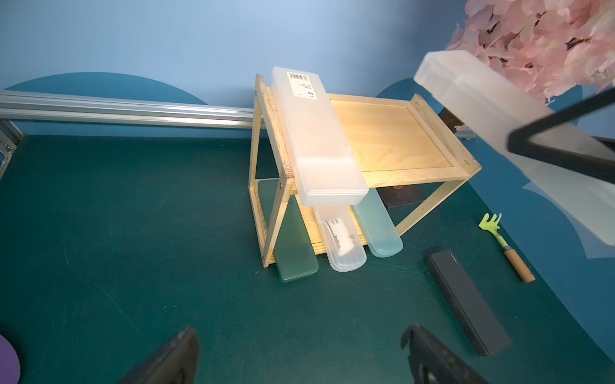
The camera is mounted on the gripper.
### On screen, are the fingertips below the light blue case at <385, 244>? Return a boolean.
True.

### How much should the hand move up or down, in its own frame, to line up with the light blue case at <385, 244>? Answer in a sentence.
For the arm to point straight at the light blue case at <385, 244>, its up/down shift in the end effector's frame is 6.9 inches down.

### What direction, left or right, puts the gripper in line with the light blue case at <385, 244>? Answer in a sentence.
To reach the light blue case at <385, 244>, the hand has to go right.

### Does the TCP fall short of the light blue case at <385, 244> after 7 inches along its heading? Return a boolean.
True

